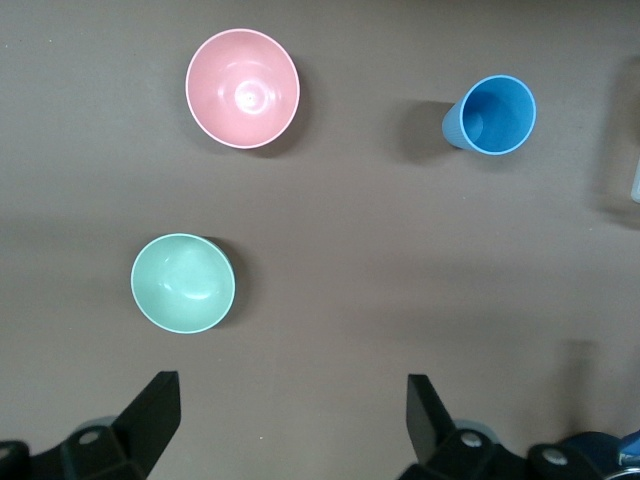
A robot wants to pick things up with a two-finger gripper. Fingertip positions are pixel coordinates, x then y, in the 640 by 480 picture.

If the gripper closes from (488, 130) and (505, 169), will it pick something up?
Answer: Yes

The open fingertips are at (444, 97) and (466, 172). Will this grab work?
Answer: No

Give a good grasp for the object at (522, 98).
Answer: [[478, 79], [496, 157]]

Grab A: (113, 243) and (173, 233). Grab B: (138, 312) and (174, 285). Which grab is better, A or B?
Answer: B

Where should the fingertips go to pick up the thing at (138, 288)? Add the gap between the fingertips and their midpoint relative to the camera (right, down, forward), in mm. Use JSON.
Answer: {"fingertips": [[151, 234], [188, 276]], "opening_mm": 74, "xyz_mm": [-207, 19, 524]}

